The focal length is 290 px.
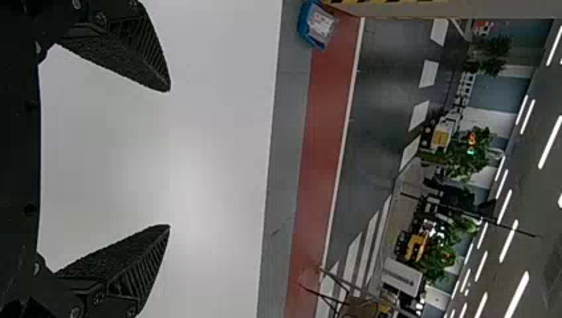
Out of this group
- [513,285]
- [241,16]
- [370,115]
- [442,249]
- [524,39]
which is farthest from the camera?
[524,39]

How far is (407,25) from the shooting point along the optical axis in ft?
13.362

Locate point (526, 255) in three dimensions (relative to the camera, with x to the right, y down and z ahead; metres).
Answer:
(4.694, 1.861, 5.430)

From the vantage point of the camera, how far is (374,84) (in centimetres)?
350.1

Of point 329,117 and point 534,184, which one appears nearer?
point 329,117

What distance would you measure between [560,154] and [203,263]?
766.3 cm

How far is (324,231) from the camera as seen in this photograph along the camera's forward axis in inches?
132.37

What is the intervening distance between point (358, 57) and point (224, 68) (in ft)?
9.089

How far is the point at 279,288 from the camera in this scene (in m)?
2.723

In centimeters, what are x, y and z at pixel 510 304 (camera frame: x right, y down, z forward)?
(433.1, 276.2, 536.0)

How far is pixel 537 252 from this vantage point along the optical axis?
16.372ft

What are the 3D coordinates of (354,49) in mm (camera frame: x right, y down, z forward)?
(701, -1034, 2733)

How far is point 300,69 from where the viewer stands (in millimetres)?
2018

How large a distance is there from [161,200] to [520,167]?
412.55 inches

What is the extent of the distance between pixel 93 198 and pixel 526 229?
25.793 feet

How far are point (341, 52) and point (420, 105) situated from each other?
479.2 centimetres

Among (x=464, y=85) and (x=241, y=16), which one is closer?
(x=241, y=16)

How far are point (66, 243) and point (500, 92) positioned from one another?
14513mm

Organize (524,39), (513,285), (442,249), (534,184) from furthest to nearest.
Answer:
(524,39) > (442,249) > (534,184) > (513,285)

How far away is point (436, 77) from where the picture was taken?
24.326 ft

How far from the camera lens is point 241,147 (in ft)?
1.479

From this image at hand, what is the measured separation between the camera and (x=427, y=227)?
9040 mm

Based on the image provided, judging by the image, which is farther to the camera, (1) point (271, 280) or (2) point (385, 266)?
(2) point (385, 266)
